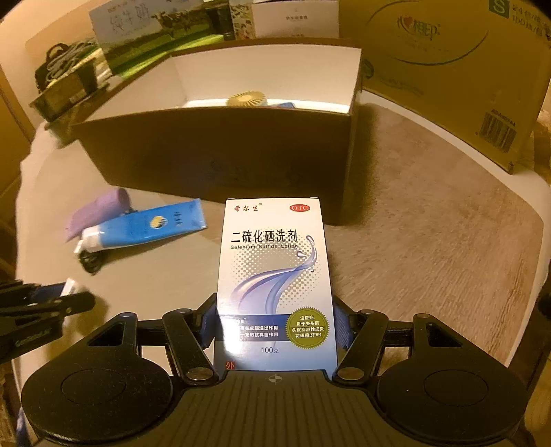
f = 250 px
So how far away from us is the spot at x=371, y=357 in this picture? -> about 65 mm
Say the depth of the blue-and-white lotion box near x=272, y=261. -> about 129 mm
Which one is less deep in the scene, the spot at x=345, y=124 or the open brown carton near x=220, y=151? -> the spot at x=345, y=124
